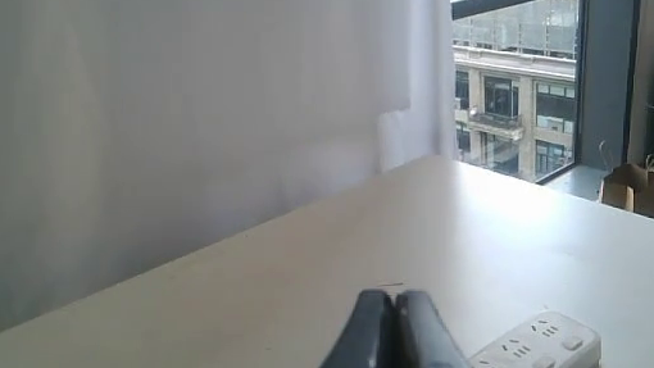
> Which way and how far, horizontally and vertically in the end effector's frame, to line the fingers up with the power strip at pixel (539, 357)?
Right by 12.7 cm, down by 26.1 cm
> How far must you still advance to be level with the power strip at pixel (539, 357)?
33.8 cm
